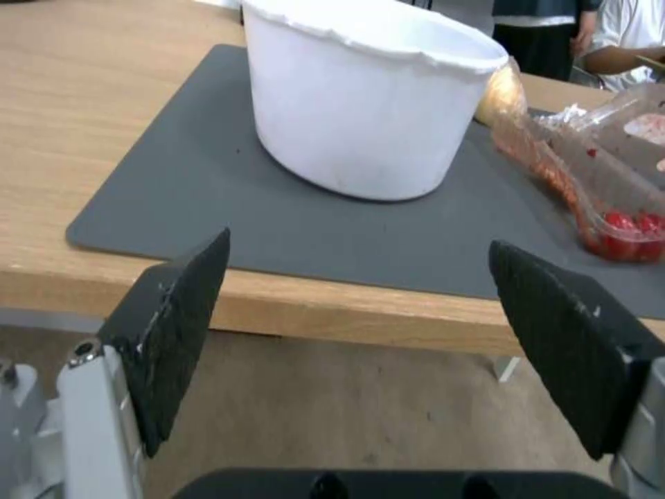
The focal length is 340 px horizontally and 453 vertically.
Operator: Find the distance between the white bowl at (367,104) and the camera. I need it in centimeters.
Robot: 22.8 centimetres
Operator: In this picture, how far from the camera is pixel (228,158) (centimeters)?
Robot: 28.3 centimetres
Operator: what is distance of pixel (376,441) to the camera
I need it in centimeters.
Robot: 97.8 centimetres
